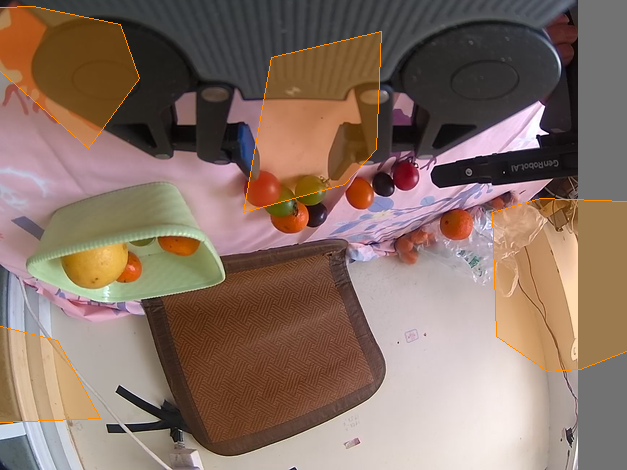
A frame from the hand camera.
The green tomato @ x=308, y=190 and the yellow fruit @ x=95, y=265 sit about 188 mm from each other.
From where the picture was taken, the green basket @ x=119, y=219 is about 159 mm away.
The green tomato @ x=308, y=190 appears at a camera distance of 233 mm.
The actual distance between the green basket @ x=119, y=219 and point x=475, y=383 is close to 778 mm.
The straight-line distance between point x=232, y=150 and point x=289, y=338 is 418 mm.
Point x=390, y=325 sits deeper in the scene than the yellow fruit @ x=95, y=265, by 364 mm.
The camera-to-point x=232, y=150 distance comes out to 95 mm.
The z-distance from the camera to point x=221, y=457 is 348 mm.
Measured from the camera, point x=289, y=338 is 456 mm away.
